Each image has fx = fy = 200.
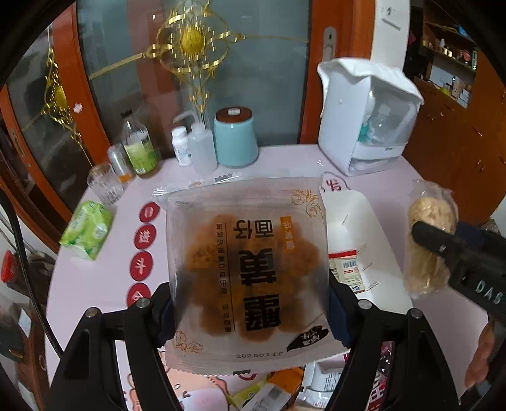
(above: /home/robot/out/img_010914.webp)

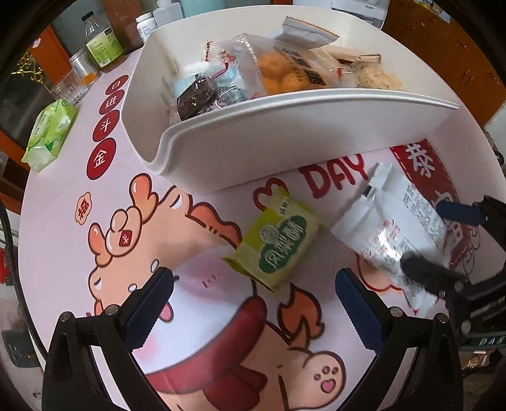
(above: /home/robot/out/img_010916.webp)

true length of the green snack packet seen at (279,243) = 6 centimetres
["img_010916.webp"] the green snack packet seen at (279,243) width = 4 centimetres
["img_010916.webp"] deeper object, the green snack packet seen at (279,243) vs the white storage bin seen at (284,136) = the green snack packet
